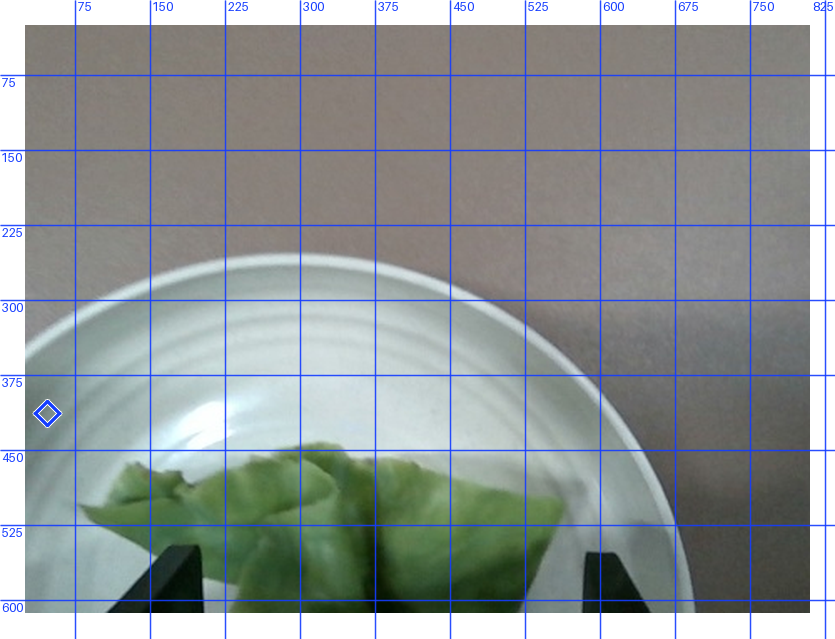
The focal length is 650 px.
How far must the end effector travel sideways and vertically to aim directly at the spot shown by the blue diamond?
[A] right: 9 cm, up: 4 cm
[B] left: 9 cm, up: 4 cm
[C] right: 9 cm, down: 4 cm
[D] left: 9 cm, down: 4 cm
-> [B]
